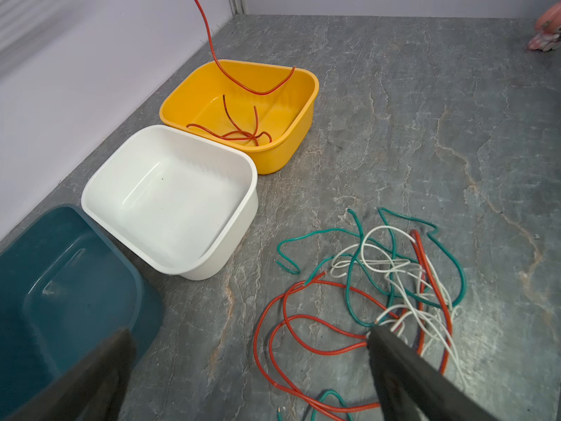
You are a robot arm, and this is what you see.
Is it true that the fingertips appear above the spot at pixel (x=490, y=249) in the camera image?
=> No.
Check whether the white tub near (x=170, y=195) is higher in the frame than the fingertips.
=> Yes.
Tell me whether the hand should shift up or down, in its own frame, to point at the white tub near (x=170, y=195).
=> It's down.
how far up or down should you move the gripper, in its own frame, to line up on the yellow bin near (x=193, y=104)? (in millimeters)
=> Shift 49mm up.
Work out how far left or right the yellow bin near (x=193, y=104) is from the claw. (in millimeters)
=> 94mm to the left or so.
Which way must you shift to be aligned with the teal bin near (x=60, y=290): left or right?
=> Left for the teal bin near (x=60, y=290).
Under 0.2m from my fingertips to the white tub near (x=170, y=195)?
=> No
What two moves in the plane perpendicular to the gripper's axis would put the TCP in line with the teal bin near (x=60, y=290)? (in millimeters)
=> Move 264mm to the left and 165mm down.
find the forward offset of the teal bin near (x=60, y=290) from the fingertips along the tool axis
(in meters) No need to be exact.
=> 0.20m from the fingertips.
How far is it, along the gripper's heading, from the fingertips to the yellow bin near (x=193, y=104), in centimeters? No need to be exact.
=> Approx. 43cm.
